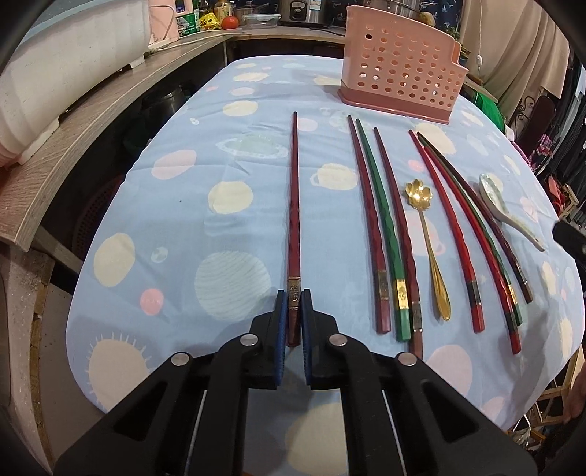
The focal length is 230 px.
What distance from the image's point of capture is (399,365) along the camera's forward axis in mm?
59

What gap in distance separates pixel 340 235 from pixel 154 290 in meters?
0.13

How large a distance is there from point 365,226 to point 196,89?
69.4cm

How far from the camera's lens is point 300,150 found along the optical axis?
200 mm

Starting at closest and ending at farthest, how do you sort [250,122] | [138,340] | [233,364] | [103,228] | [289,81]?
[233,364] < [138,340] < [103,228] < [250,122] < [289,81]

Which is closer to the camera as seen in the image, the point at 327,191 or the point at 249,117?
the point at 327,191

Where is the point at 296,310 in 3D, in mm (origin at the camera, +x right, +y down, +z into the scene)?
(2, 42, 124)

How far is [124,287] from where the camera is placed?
0.12m

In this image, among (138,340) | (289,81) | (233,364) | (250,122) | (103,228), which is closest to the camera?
(233,364)

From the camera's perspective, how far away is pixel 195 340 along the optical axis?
0.11 m

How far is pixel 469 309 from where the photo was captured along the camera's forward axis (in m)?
0.12

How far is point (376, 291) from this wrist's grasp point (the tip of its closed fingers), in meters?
0.05

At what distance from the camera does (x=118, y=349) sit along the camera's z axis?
0.10 meters

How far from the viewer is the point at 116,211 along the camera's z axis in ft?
0.52

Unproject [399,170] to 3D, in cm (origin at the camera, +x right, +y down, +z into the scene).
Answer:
(10.2, -6.4, 19.3)

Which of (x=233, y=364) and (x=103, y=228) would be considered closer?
(x=233, y=364)

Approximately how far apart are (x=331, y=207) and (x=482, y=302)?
0.480 feet

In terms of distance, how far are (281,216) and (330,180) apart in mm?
55

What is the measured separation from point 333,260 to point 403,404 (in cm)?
10.2

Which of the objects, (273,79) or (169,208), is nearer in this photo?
(169,208)

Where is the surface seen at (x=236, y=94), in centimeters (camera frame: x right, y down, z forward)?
(-8.4, -20.8, 27.3)

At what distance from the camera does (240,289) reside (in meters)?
0.13

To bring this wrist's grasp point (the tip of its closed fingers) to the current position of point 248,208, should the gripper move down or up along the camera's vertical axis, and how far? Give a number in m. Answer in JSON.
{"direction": "up", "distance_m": 0.056}

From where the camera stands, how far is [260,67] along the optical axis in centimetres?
35.4

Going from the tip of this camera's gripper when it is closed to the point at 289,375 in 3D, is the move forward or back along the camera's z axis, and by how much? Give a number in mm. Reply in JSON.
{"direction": "back", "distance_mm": 25}

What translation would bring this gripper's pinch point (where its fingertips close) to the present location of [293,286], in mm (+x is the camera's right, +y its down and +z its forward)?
(0, -6, 1)

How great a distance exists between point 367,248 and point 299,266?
4.9 centimetres
